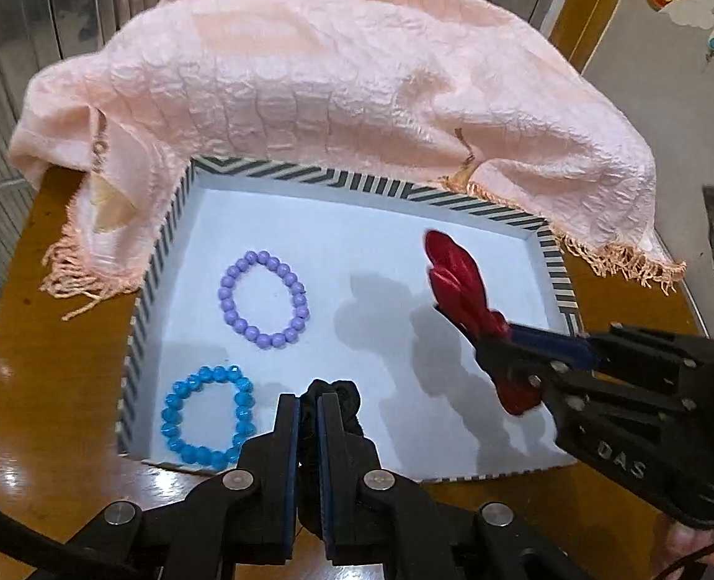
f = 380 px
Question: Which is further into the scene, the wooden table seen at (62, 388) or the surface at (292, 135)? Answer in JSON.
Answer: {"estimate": "surface at (292, 135)"}

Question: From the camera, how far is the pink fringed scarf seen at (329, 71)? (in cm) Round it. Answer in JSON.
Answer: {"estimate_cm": 26}

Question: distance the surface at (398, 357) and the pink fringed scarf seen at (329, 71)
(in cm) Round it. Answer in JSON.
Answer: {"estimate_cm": 22}

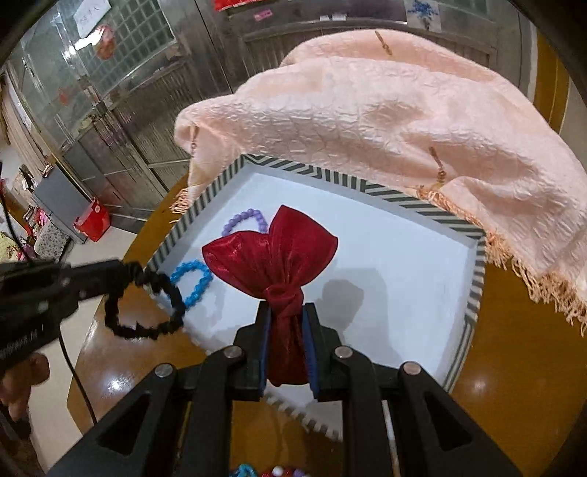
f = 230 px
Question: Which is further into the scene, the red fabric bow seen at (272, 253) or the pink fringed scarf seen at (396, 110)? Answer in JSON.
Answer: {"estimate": "pink fringed scarf"}

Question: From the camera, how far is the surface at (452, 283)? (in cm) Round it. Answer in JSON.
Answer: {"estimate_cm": 18}

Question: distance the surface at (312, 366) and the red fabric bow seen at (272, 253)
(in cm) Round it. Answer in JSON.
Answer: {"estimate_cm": 7}

